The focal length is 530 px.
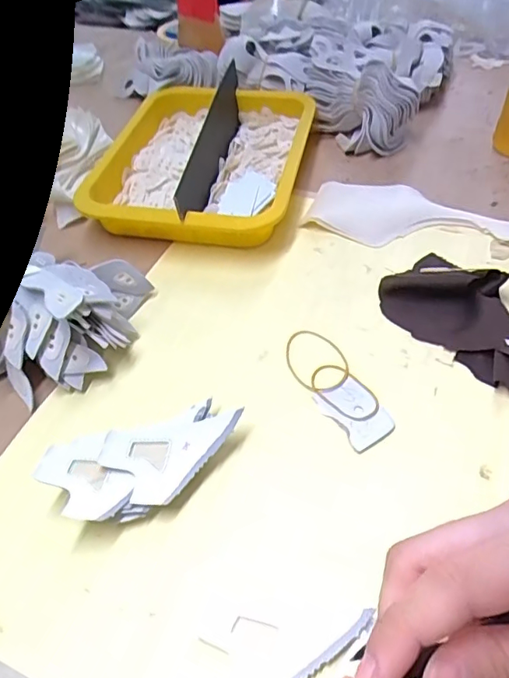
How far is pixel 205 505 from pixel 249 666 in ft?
0.297

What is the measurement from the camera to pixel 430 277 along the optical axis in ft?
1.405

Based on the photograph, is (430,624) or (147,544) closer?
(430,624)

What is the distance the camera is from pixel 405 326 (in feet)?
1.357

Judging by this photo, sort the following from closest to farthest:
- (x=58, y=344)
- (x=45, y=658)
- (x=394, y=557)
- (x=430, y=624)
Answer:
(x=430, y=624)
(x=394, y=557)
(x=45, y=658)
(x=58, y=344)

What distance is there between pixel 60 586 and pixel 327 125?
521 mm

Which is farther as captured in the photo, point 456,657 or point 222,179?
point 222,179

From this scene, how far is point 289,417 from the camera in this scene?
0.367m

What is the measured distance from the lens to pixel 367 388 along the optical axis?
1.247ft

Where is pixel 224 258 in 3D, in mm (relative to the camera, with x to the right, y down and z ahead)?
(-27, -72, 474)

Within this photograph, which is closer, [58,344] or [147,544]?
[147,544]

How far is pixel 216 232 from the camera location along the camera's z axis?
0.456 m

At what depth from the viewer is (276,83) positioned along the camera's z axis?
2.120 feet

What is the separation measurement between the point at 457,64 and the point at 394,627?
29.55 inches

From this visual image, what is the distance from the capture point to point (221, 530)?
1.035 ft

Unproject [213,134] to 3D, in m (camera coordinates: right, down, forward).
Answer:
(-0.043, -0.215, 0.553)

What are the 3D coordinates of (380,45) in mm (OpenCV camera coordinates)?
(156, -366, 658)

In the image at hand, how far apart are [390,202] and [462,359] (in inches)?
7.47

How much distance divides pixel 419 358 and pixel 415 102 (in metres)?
0.307

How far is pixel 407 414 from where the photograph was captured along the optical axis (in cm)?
36.1

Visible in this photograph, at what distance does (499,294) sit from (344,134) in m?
0.281

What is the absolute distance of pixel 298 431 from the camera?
36.1 cm

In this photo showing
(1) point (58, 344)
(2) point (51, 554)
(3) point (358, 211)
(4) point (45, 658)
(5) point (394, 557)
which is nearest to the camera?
(5) point (394, 557)
